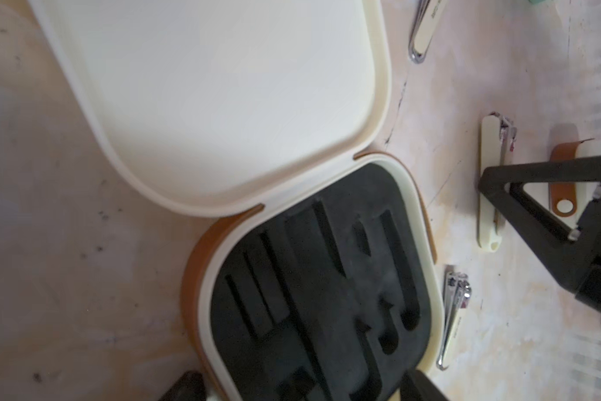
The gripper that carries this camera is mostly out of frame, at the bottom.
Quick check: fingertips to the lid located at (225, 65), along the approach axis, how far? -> Approximately 41 mm.
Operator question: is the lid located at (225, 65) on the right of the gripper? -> No.
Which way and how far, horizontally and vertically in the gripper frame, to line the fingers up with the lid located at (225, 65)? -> 24 mm to the left / 87 mm up.
